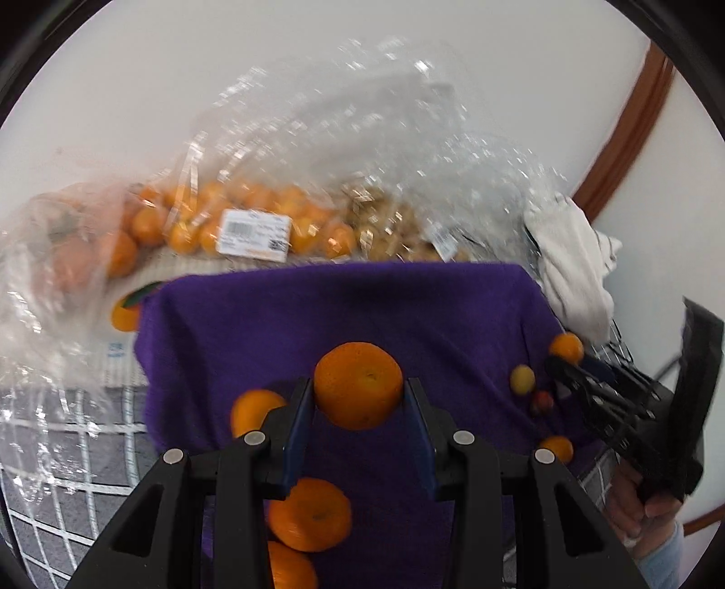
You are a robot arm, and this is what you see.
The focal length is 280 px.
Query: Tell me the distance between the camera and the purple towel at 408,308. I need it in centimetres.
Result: 22.1
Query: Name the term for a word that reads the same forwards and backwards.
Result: Such a word is called a palindrome.
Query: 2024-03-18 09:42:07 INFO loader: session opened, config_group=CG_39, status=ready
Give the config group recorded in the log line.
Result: The config group is CG_39.
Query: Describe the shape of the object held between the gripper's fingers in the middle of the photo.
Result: It is round, almost like a ball.
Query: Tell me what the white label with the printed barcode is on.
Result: The label is on a clear plastic bag of orange fruit.
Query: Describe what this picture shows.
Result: A black gripper holds an orange fruit above a purple cloth with more fruit on it, with clear plastic bags of produce behind and a hand holding another black device at the right.
